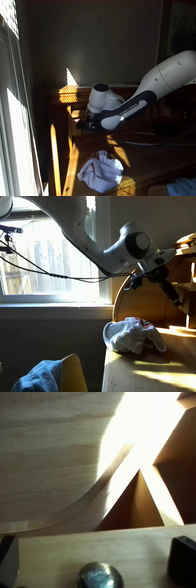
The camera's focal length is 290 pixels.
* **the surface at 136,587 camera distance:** 0.14 m
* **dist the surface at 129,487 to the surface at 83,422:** 0.10 m
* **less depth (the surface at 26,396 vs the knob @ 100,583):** the knob @ 100,583
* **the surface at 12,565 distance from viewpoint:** 0.12 m
